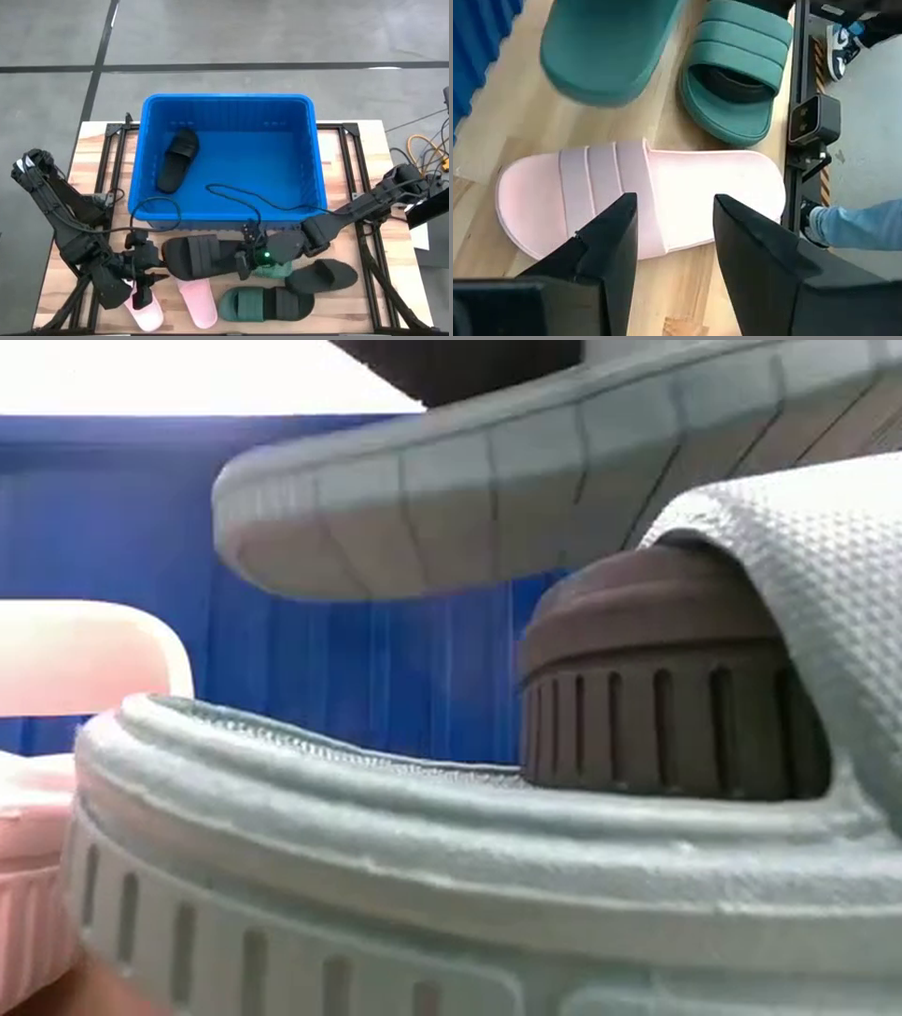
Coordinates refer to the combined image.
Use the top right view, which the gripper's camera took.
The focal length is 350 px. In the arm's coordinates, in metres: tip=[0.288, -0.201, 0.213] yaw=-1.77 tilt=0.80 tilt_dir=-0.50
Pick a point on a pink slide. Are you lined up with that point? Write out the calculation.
Pink slide: pixel (653, 204)
Going straight down, the gripper lands at: (589, 262)
Gap right in the image ≈ 0.036 m
Gap up in the image ≈ 0.036 m
Image right, in the arm's axes = (cos(yaw), sin(yaw)) = (cos(-1.77), sin(-1.77)) = (-0.198, -0.980)
Image up, in the arm's axes = (-sin(yaw), cos(yaw)) = (0.980, -0.198)
Move = gap right · image right + gap up · image up = 0.036 · (-0.198, -0.980) + 0.036 · (0.980, -0.198) = (0.028, -0.042) m
Goal = tip + move = (0.288, -0.201) + (0.028, -0.042) = (0.316, -0.243) m
Distance to move = √(0.028² + (-0.042)²) = 0.050 m
Lined up (within 0.02 m)? 0.050 ≥ 0.02, so no
